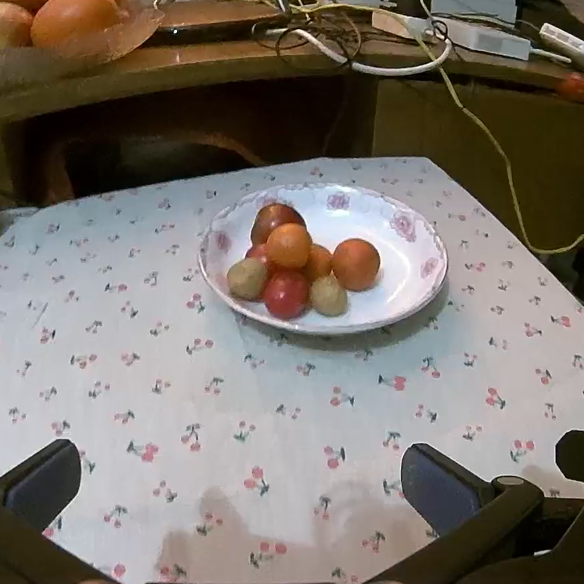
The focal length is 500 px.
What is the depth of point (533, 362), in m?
0.293
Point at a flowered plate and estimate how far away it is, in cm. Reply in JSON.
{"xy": [337, 213], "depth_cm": 40.7}
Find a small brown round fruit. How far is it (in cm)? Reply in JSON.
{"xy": [355, 258], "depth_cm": 32.9}
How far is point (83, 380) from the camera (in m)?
0.307
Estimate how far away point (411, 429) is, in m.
0.269
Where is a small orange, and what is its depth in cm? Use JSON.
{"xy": [289, 243], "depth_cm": 31.8}
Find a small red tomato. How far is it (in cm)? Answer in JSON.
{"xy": [286, 294], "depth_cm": 31.7}
